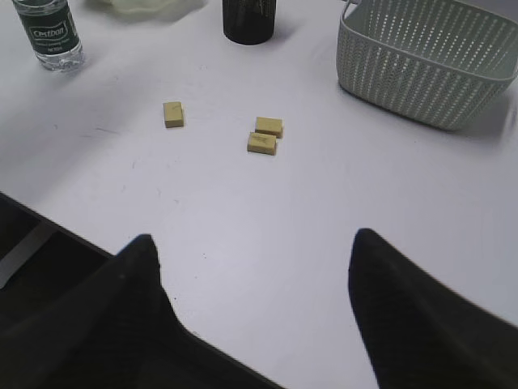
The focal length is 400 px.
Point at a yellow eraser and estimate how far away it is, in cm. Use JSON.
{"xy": [263, 143], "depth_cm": 44.3}
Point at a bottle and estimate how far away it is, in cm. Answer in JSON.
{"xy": [47, 22], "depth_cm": 47.2}
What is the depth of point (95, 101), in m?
0.491
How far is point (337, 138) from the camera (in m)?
0.467
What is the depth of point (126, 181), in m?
0.418
